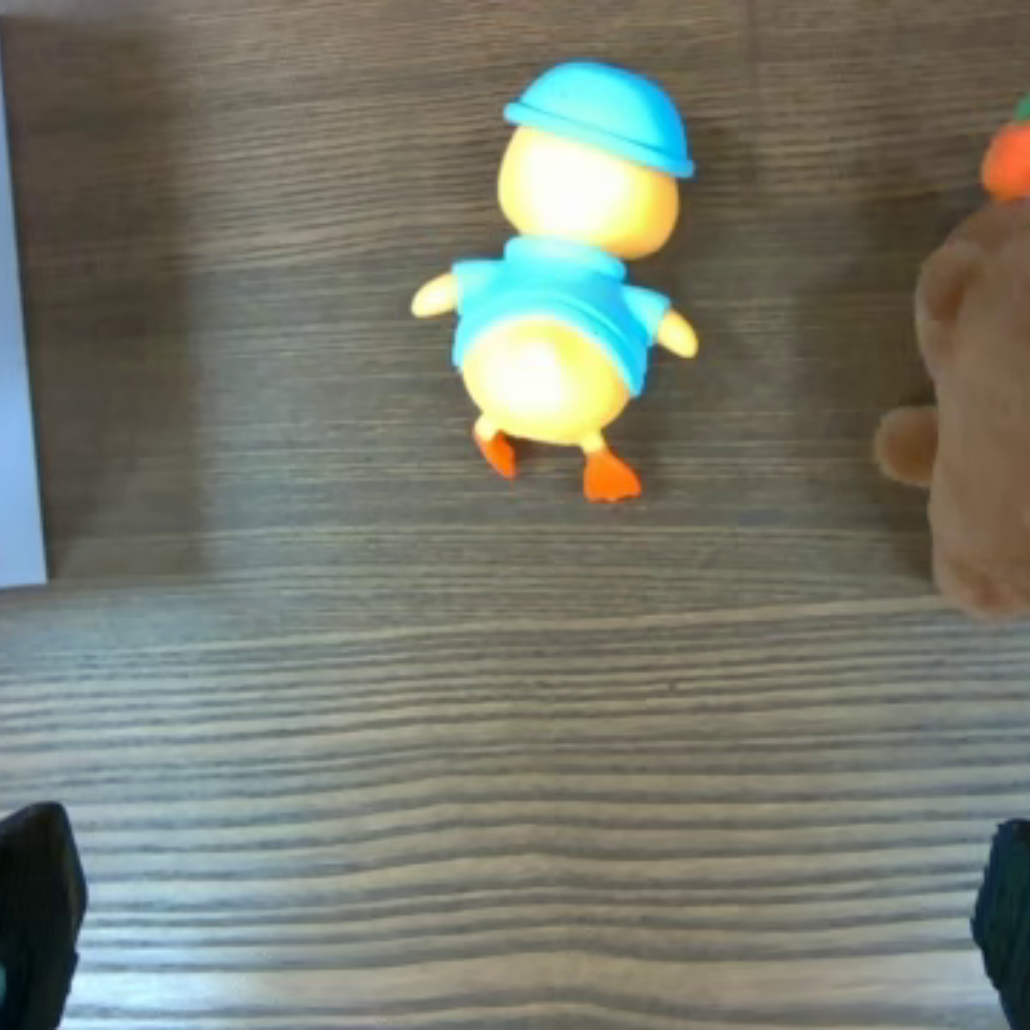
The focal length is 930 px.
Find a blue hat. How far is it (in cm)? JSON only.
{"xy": [590, 101], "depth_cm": 24.2}
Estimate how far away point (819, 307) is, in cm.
27.9
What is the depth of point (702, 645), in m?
0.280
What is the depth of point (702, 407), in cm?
28.2
